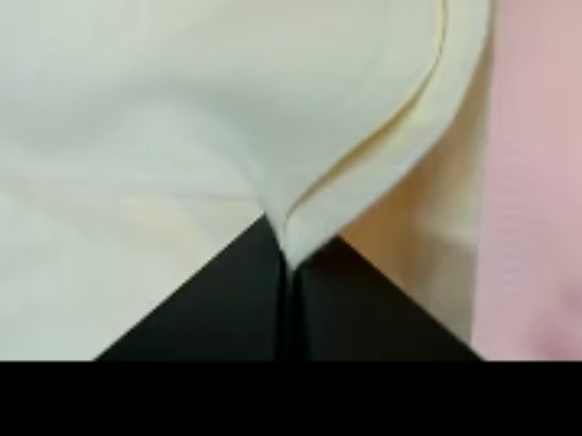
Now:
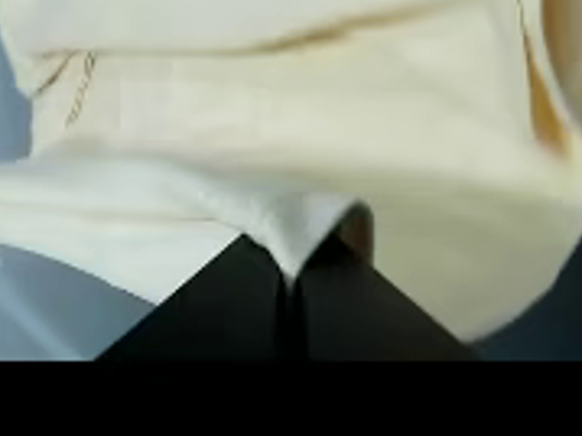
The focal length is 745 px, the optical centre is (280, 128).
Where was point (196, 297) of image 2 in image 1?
on the gripper
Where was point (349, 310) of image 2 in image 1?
on the gripper
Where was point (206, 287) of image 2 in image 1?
on the gripper
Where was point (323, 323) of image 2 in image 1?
on the gripper
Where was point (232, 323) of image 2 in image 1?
on the gripper
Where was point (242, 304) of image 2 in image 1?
on the gripper
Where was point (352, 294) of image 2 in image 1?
on the gripper
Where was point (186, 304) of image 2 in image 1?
on the gripper
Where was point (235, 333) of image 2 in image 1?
on the gripper
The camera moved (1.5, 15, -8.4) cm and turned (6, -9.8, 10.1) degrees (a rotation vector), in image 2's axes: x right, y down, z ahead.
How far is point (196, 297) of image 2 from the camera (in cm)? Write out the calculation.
In image 1: it moves with the camera, so can't triangulate
Estimated depth ≈ 11.7 cm
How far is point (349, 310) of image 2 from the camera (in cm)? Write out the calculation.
In image 1: it moves with the camera, so can't triangulate
Estimated depth ≈ 11.4 cm
